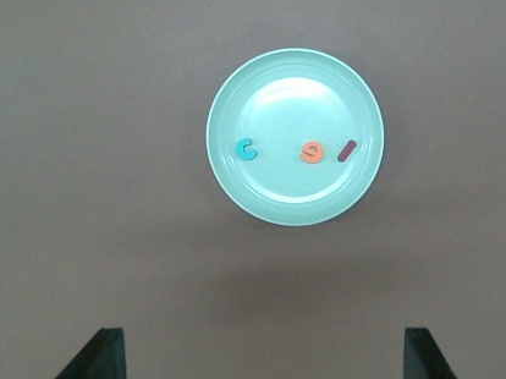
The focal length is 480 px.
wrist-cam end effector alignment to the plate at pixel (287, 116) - 0 millimeters to the right / 77 millimeters up.
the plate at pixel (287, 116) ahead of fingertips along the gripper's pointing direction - 387 millimeters.
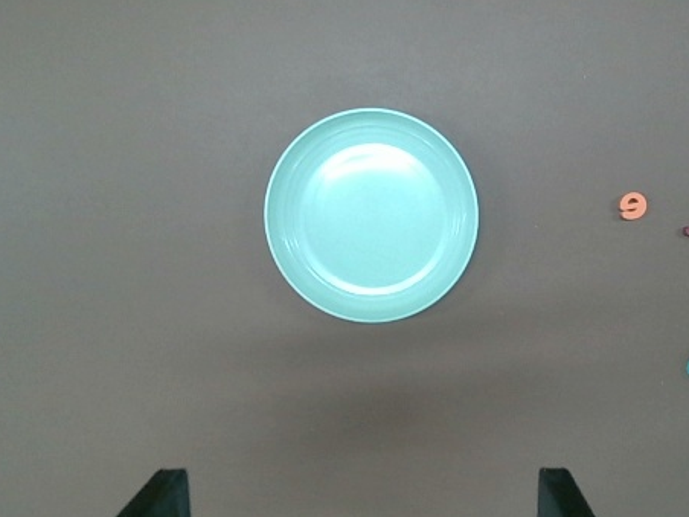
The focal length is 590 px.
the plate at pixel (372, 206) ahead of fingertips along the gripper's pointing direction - 407 millimeters.
